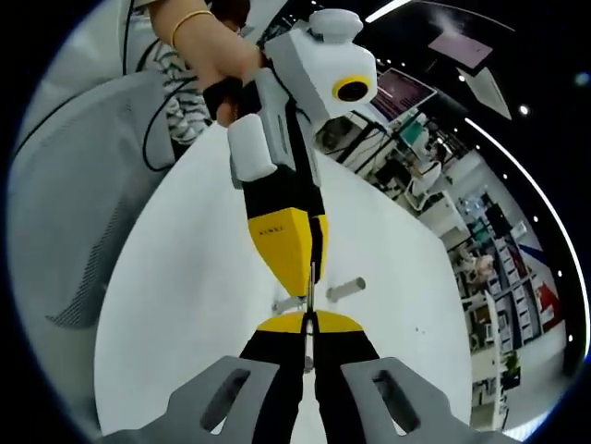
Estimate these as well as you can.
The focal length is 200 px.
Q: Quick check: how far is the spot at (255, 320) from the spot at (393, 344)?
Options: 50.1 centimeters | 28.4 centimeters
A: 28.4 centimeters
Q: Can you tell me whether the spot at (411, 94) or the spot at (448, 136) is closer to the camera?
Options: the spot at (411, 94) | the spot at (448, 136)
A: the spot at (411, 94)
Q: I need to know which of the spot at (288, 65) and the spot at (255, 320) is farther from the camera.
Options: the spot at (255, 320) | the spot at (288, 65)
A: the spot at (255, 320)
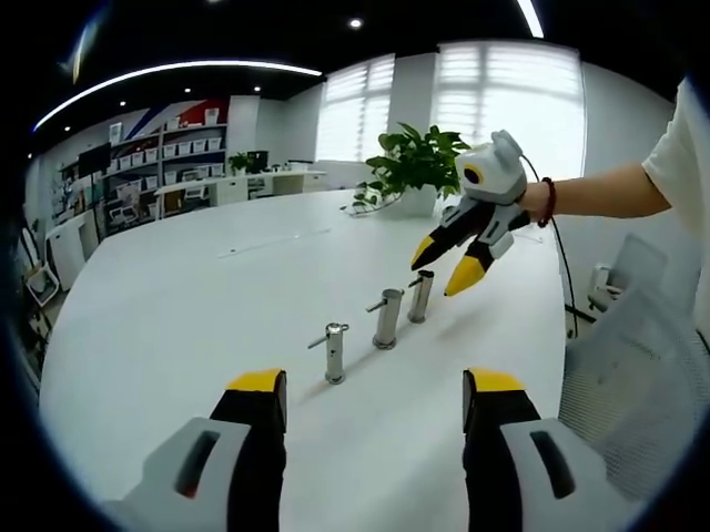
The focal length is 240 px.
Q: Quick check: how far is the spot at (537, 313) from the spot at (444, 111)?
Options: 267.4 centimeters | 167.1 centimeters | 104.4 centimeters
A: 267.4 centimeters
Q: Can you tell me whether the spot at (346, 343) or the spot at (500, 113) is closer to the camera?
Options: the spot at (346, 343) | the spot at (500, 113)
A: the spot at (346, 343)
Q: I need to know which of the spot at (364, 183) and the spot at (537, 313) is farther from the camera.
Options: the spot at (537, 313) | the spot at (364, 183)
A: the spot at (364, 183)
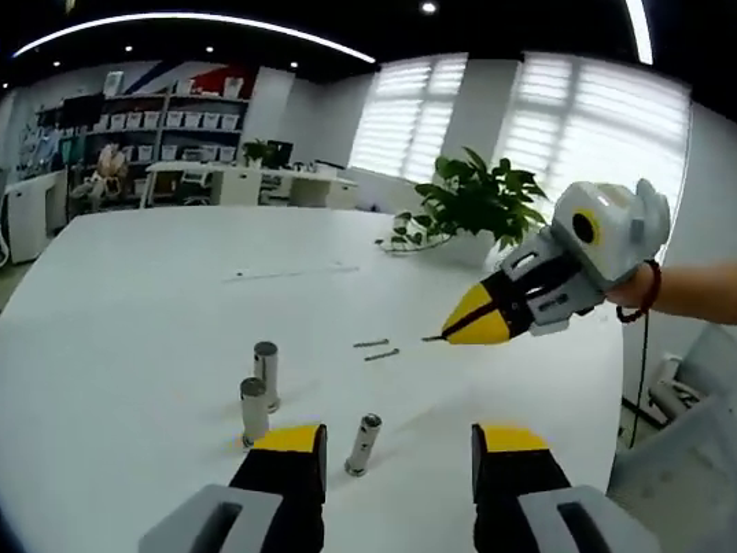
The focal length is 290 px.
Q: Quick check: how far is the spot at (214, 389) from the spot at (201, 136)?
Options: 515.9 centimeters | 764.2 centimeters | 1132.0 centimeters
A: 515.9 centimeters
Q: Can you tell me whether the spot at (471, 405) or the spot at (439, 286) is closer to the camera?
Options: the spot at (439, 286) | the spot at (471, 405)
A: the spot at (471, 405)
Q: I need to know which of the spot at (356, 81) and the spot at (415, 522) is farther from the camera.
Options: the spot at (415, 522) | the spot at (356, 81)
A: the spot at (356, 81)
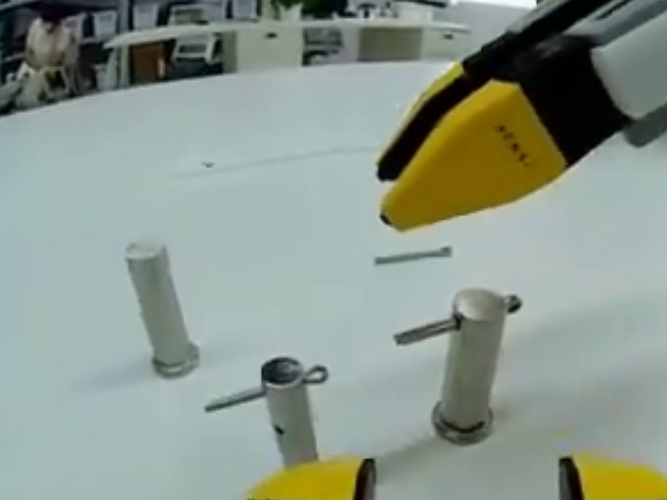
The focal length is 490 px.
Q: Quick check: how far is the spot at (193, 446) from the spot at (170, 180)?
Options: 70.0 centimeters | 32.0 centimeters
A: 32.0 centimeters
Q: Can you tell me whether the spot at (170, 180) or the spot at (241, 104) is closer to the camera?
Options: the spot at (170, 180) | the spot at (241, 104)
A: the spot at (170, 180)
Q: I need to know which of the spot at (232, 276) and the spot at (652, 340) is farther from the camera.
Options: the spot at (652, 340) | the spot at (232, 276)
A: the spot at (232, 276)
